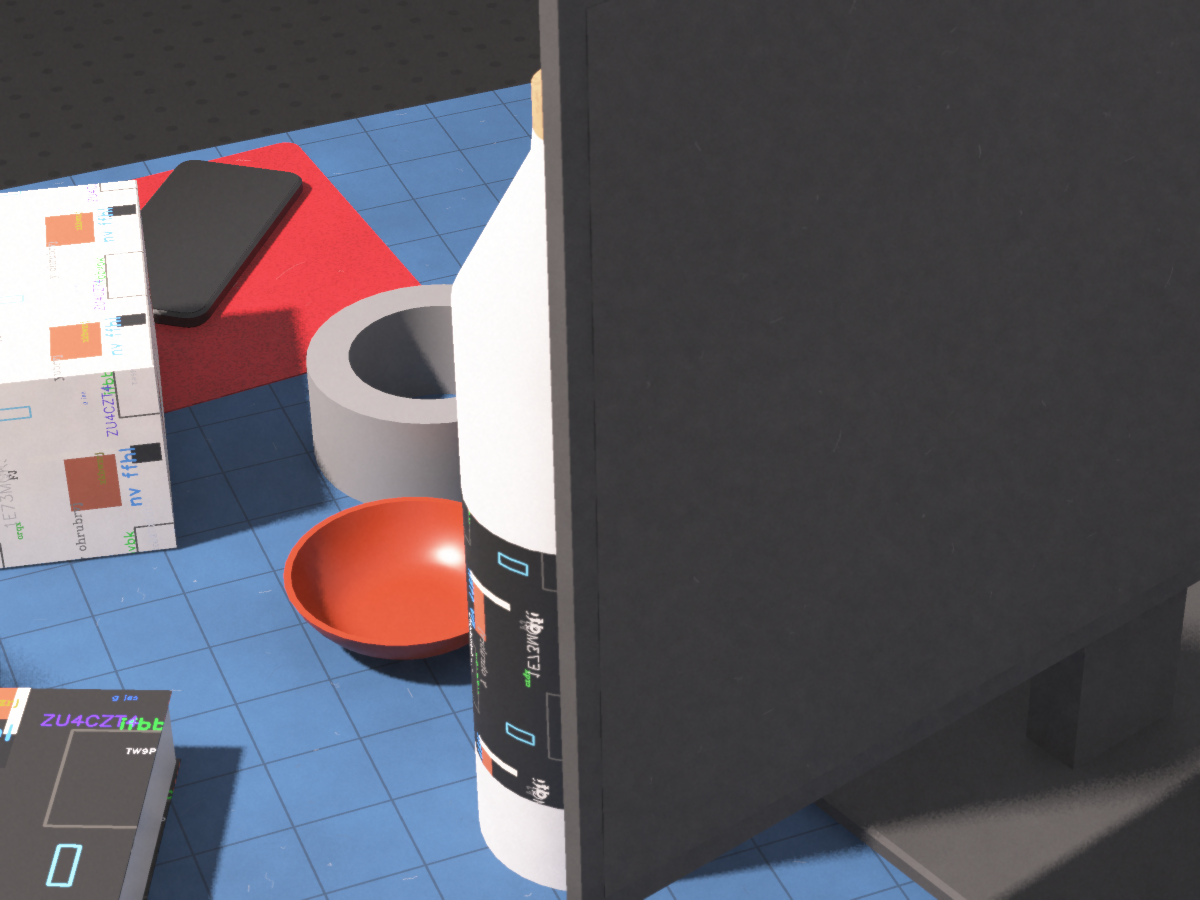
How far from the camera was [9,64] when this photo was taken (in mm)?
3429

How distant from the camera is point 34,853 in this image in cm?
102.9

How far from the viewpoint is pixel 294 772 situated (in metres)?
1.12

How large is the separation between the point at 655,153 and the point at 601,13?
0.05 m

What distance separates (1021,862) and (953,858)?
0.081ft

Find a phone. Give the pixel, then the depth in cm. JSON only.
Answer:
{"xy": [209, 233], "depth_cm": 143.5}

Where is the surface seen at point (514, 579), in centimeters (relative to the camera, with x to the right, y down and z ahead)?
(-2.9, 4.4, 98.5)

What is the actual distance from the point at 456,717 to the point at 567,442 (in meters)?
0.35

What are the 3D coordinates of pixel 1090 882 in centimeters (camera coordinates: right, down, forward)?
(17.8, 15.7, 104.4)

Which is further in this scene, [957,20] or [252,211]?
[252,211]

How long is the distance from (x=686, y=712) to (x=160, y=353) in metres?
0.53

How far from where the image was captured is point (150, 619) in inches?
47.08

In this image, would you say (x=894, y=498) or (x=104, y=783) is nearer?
(x=894, y=498)

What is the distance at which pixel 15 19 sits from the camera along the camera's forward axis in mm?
3527

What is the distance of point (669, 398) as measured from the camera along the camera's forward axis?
2.733ft

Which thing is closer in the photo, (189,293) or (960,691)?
(960,691)

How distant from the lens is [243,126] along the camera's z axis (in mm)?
3293

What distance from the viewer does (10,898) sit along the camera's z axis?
1.01 metres
